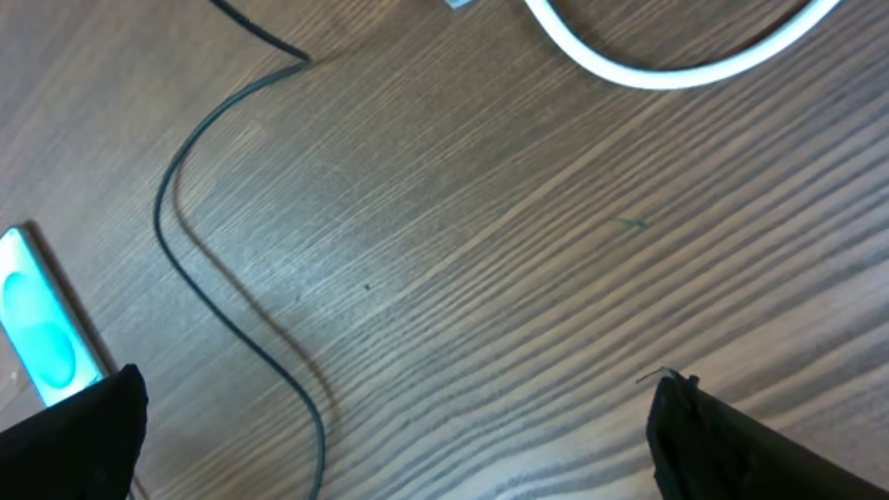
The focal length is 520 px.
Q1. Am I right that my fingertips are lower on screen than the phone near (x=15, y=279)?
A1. Yes.

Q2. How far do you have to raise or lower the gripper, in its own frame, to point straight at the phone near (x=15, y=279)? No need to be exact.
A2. Down by 0.14 m.

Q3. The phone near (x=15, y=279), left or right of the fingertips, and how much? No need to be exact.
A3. Left by 0.29 m.

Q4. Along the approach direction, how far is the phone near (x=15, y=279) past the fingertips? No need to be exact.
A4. 0.25 m.

